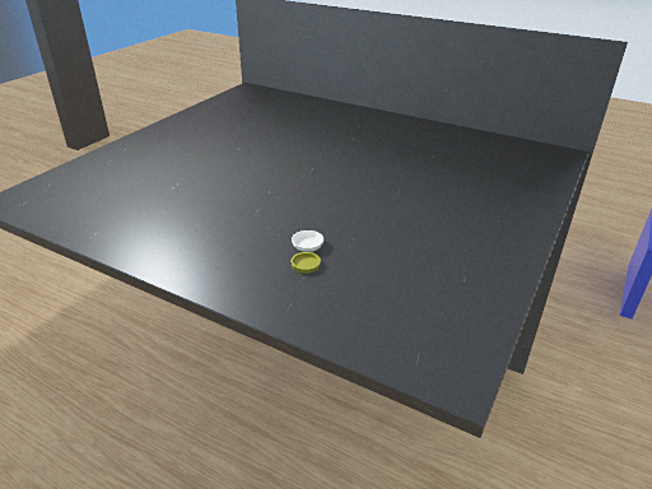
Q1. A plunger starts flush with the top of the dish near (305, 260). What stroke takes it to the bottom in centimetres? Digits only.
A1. 0.8

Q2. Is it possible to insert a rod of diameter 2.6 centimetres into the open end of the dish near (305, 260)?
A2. Yes

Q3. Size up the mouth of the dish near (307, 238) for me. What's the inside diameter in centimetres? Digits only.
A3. 6.4

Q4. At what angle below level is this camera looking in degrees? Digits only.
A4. 34

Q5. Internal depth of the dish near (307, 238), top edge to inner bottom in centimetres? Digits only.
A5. 1.3

